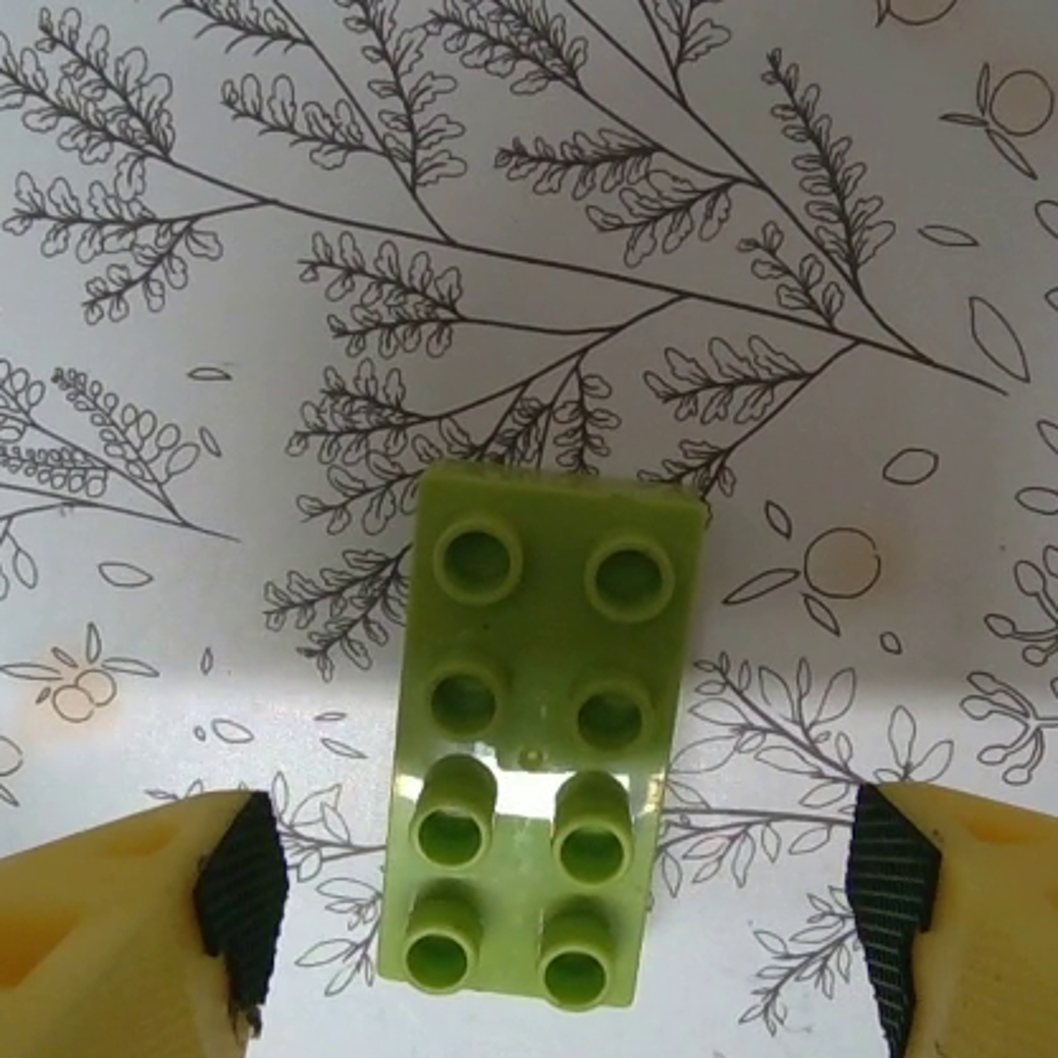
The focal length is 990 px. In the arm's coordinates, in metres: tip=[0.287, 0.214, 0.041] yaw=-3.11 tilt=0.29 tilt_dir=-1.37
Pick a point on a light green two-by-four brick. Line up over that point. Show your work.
Light green two-by-four brick: pixel (544, 737)
Where the gripper would land: (573, 751)
Offset right in the image ≈ -0.003 m
Offset up in the image ≈ 0.001 m
Image right, in the arm's axes = (cos(yaw), sin(yaw)) = (cos(-3.11), sin(-3.11)) = (-1.000, -0.032)
Image up, in the arm's axes = (-sin(yaw), cos(yaw)) = (0.032, -1.000)
Move = offset right * image right + offset up * image up = -0.003 * (-1.000, -0.032) + 0.001 * (0.032, -1.000) = (0.003, -0.001) m
New position = tip + move = (0.287, 0.214) + (0.003, -0.001) = (0.290, 0.213) m
Length of the move = sqrt(0.003^2 + (-0.001)^2) = 0.003 m
Lined up before moving (within 0.02 m)? 0.003 < 0.02, so yes
